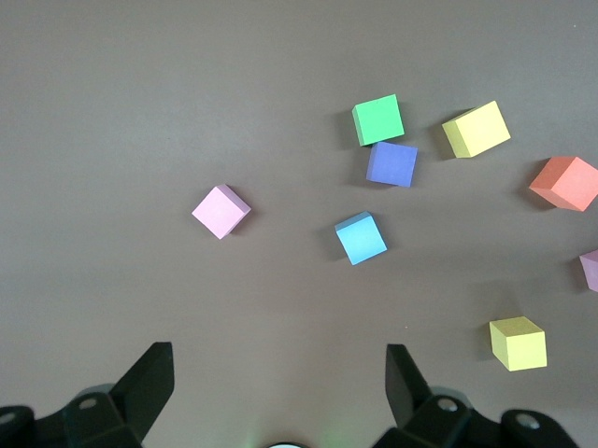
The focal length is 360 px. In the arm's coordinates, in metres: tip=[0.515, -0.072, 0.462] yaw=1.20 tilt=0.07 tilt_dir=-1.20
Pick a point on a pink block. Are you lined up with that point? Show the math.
Pink block: at (222, 209)
Spot straight below the gripper: (310, 227)
Error right in the image ≈ -0.136 m
Error up in the image ≈ 0.038 m
Image right, in the arm's axes = (cos(yaw), sin(yaw)) = (cos(1.20), sin(1.20)) = (0.362, 0.932)
Image up, in the arm's axes = (-sin(yaw), cos(yaw)) = (-0.932, 0.362)
Move = error right × image right + error up × image up = -0.136 × (0.362, 0.932) + 0.038 × (-0.932, 0.362) = (-0.085, -0.113) m
Goal = tip + move = (0.515, -0.072) + (-0.085, -0.113) = (0.430, -0.185) m
Length of the move = √((-0.085)² + (-0.113)²) = 0.141 m
Lined up (within 0.02 m)? 0.141 ≥ 0.02, so no
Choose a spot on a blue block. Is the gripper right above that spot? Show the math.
Blue block: at (360, 237)
Spot straight below the gripper: (310, 227)
Error right in the image ≈ 0.080 m
Error up in the image ≈ -0.009 m
Image right, in the arm's axes = (cos(yaw), sin(yaw)) = (cos(1.20), sin(1.20)) = (0.362, 0.932)
Image up, in the arm's axes = (-sin(yaw), cos(yaw)) = (-0.932, 0.362)
Move = error right × image right + error up × image up = 0.080 × (0.362, 0.932) + (-0.009) × (-0.932, 0.362) = (0.037, 0.071) m
Goal = tip + move = (0.515, -0.072) + (0.037, 0.071) = (0.552, -0.001) m
Length of the move = √(0.037² + 0.071²) = 0.080 m
Lined up (within 0.02 m)? 0.080 ≥ 0.02, so no
